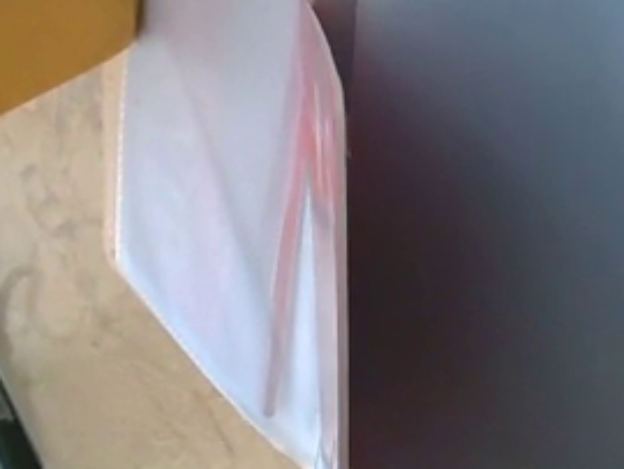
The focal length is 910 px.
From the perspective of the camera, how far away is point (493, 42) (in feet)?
0.29

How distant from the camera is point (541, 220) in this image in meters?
0.09

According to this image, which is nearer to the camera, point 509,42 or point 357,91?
point 509,42

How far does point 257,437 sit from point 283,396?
0.112ft

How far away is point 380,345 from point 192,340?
2.43 inches

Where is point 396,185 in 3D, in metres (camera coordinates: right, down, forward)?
(0.010, -0.006, 0.106)

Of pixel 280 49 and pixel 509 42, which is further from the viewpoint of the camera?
pixel 280 49

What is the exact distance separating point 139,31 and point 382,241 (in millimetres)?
82

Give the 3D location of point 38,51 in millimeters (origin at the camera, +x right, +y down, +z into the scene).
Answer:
(-42, -28, 141)

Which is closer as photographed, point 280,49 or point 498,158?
point 498,158

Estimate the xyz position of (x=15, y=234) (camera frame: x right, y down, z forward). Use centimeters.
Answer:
(-10.2, 0.0, 31.6)

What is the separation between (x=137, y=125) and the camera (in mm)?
173

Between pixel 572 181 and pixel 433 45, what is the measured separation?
23 mm

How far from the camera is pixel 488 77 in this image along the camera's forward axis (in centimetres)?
9.0

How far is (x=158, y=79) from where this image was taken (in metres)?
0.16

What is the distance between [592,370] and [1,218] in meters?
0.28

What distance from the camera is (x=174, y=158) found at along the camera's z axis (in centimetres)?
15.9

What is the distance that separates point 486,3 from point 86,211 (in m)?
0.16

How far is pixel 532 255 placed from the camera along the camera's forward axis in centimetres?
8.9

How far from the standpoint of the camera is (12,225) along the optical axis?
0.32 m

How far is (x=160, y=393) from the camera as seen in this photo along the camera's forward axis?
21.4cm
